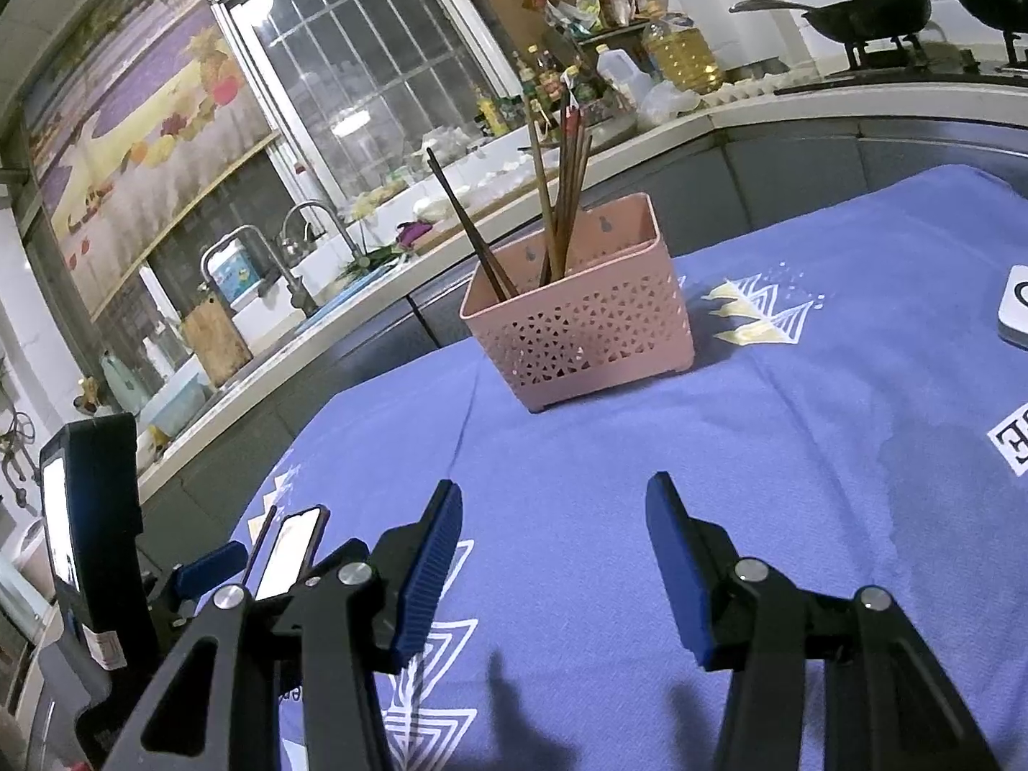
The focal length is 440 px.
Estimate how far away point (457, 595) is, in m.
0.264
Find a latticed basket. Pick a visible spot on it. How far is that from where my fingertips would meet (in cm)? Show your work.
Where the fingertips would meet: at (556, 501), depth ≈ 12.9 cm
Latticed basket: at (611, 324), depth ≈ 32.1 cm
Forward = object depth - fingertip depth = 32.1 - 12.9 = 19.2 cm
Right of the fingertips ≈ 4.1 cm
Down from the fingertips ≈ -7.7 cm
Distance = sqrt(forward^2 + right^2 + down^2) = sqrt(19.2^2 + 4.1^2 + (-7.7)^2) = 21.1 cm
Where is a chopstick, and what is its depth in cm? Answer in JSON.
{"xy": [490, 265], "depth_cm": 39.4}
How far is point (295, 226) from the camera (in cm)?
116.2
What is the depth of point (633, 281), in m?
0.296
